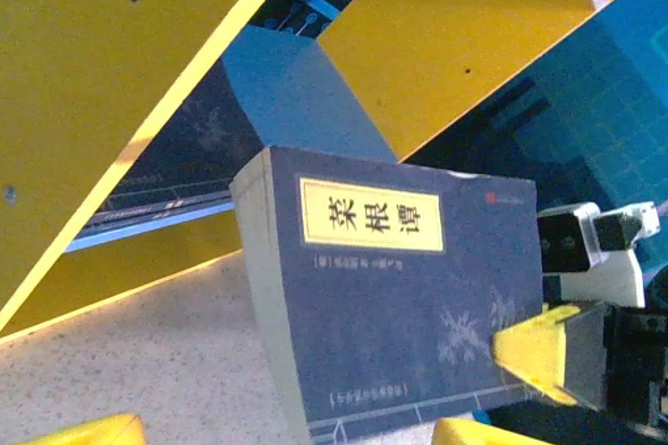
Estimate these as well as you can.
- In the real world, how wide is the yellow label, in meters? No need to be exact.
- The real-world width of the yellow label is close to 0.03 meters.
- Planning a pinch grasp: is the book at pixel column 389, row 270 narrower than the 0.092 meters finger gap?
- no
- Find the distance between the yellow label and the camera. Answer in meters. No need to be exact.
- In this image, the depth of the yellow label is roughly 0.24 meters.
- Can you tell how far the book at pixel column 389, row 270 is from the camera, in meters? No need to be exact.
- The camera is separated from the book at pixel column 389, row 270 by 0.25 meters.
